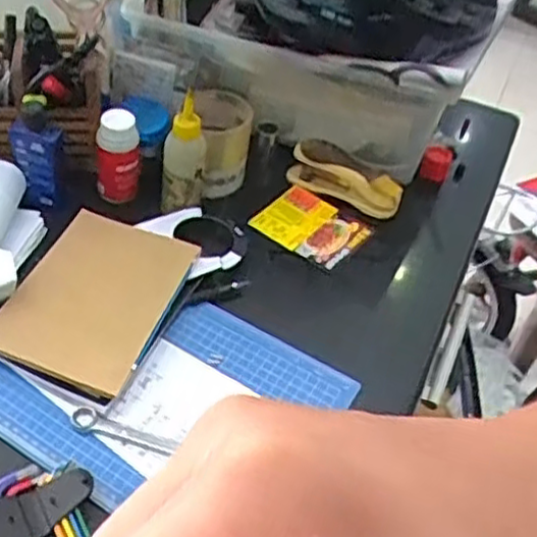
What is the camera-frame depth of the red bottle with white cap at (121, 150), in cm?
76.9
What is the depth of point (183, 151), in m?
0.718
